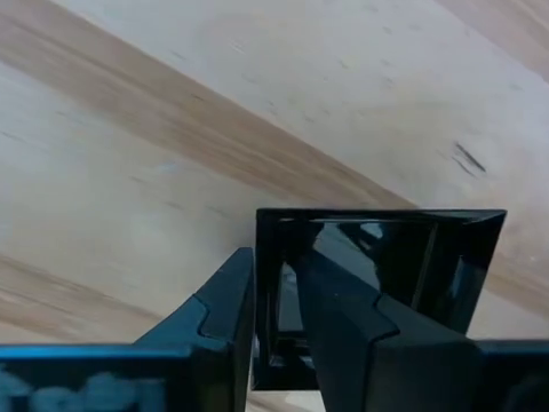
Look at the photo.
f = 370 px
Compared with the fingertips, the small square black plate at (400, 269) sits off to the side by 3.5 centimetres right.
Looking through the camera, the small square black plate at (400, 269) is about 11.1 centimetres away.
